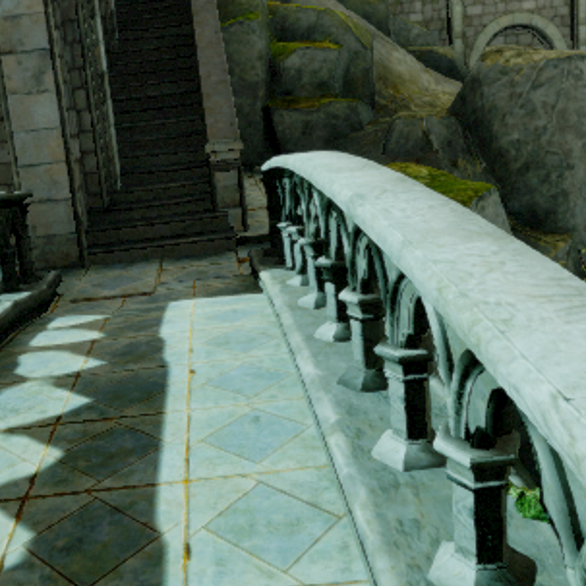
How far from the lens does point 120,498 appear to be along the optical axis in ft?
10.9

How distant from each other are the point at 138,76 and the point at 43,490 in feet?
30.7

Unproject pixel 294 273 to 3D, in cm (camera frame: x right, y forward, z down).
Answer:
(-1, 609, -22)

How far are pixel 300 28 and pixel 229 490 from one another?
1378 centimetres

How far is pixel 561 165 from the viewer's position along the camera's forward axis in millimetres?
10444

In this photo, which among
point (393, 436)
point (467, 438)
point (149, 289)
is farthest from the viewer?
point (149, 289)

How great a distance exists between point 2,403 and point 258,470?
202cm

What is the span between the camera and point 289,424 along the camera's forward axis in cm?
392

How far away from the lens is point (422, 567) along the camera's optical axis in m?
2.52

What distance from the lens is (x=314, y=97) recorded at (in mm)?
14202

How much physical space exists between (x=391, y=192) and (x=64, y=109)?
6.58m

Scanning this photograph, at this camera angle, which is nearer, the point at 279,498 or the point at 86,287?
the point at 279,498

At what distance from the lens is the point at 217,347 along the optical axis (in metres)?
5.10

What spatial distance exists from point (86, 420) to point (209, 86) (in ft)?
22.8

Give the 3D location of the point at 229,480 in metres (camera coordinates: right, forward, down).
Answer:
(-0.36, 3.44, 0.93)

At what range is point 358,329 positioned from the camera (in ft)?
11.8

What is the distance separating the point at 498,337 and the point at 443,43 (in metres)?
25.4

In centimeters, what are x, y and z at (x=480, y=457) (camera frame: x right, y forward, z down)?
(57, 222, 49)

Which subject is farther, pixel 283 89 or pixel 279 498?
pixel 283 89

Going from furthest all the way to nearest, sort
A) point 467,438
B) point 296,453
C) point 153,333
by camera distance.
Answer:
point 153,333, point 296,453, point 467,438

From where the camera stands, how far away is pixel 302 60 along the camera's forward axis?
14.0 meters

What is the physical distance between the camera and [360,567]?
2.92 m

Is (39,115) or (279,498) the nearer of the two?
(279,498)
